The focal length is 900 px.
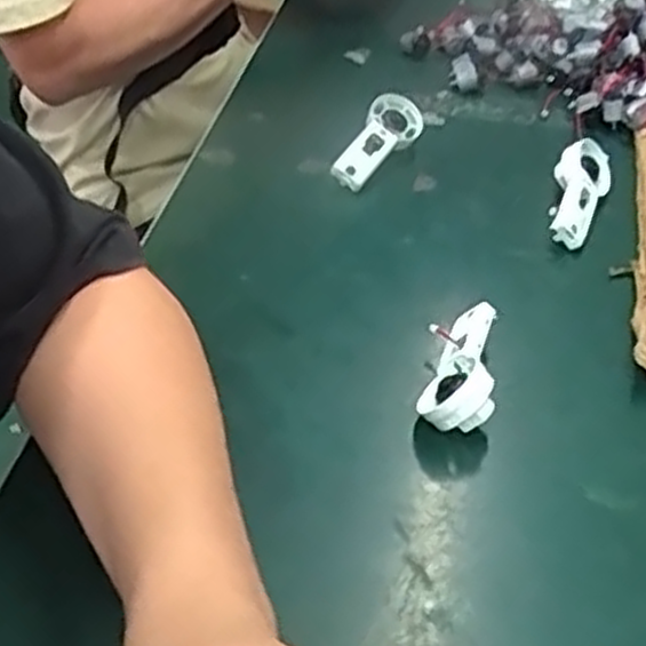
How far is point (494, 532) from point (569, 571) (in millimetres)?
38

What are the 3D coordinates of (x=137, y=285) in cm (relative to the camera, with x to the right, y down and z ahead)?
(-8.3, -1.7, 40.5)

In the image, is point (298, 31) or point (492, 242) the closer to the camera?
point (492, 242)

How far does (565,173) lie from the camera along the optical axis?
62.6cm

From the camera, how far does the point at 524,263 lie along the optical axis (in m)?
0.587

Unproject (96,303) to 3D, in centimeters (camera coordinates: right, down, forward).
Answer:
(-9.6, -0.8, 38.5)

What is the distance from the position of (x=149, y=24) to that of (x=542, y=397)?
1.611 feet

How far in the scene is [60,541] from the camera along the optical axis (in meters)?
0.395

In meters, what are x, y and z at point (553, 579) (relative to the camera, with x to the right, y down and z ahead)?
(0.104, 0.115, 0.404)

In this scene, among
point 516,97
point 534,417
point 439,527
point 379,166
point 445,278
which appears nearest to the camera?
point 439,527

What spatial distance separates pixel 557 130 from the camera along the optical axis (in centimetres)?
71.5

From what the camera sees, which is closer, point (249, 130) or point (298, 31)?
point (249, 130)

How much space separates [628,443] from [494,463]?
0.067m

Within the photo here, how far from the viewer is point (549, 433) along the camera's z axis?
0.458 m

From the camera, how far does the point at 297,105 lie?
74.4 centimetres

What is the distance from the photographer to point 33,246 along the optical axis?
373 millimetres

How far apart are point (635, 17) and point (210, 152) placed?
36.8cm

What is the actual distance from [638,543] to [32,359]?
0.283 m

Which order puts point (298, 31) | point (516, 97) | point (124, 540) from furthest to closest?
point (298, 31) > point (516, 97) > point (124, 540)

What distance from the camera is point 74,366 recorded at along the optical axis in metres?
0.368

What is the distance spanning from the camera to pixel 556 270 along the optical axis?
58.0 centimetres

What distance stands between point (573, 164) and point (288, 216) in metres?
0.198

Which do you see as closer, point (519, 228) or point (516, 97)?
point (519, 228)
